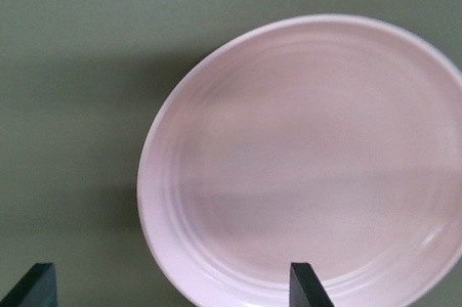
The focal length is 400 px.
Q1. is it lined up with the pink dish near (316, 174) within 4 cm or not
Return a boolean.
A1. False

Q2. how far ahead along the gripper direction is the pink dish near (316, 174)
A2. 8.3 cm

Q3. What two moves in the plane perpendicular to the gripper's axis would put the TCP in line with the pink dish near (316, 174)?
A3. 8.2 cm right, 2.3 cm up

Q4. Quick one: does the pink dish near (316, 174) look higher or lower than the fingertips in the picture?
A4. Higher

